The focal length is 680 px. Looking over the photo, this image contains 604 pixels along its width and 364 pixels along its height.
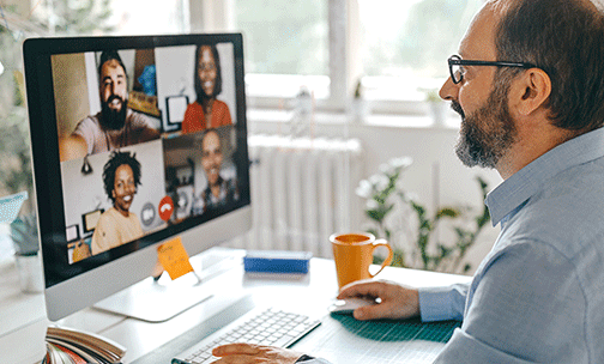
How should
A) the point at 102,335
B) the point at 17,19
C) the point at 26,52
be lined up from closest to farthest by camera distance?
the point at 26,52 < the point at 102,335 < the point at 17,19

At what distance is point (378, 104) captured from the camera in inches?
125

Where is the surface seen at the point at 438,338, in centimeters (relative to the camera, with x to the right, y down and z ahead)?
(24, 27, 117)

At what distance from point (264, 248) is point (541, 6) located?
95.1 inches

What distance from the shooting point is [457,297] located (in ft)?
4.08

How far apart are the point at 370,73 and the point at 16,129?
182 centimetres

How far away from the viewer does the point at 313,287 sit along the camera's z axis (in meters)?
1.45

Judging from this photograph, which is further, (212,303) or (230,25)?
(230,25)

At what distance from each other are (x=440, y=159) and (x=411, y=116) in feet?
1.00

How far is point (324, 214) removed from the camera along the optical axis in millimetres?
3048

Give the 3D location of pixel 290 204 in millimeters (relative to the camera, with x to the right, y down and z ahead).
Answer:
(-52, 102, 3112)

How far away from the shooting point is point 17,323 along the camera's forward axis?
4.28 feet

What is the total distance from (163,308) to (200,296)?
0.09 m

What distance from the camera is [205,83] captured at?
4.77ft

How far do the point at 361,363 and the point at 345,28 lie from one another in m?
2.24

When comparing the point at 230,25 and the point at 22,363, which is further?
the point at 230,25

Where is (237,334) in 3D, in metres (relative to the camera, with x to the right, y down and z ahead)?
(-0.11, 0.27, 1.18)

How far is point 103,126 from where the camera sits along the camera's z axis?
1208 mm

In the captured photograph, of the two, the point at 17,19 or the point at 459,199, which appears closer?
the point at 17,19

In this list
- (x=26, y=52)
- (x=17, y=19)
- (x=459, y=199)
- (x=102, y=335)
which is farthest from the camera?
(x=459, y=199)

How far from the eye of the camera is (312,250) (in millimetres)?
3128

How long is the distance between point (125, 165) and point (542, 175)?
2.41 feet

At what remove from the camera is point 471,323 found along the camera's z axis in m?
0.79
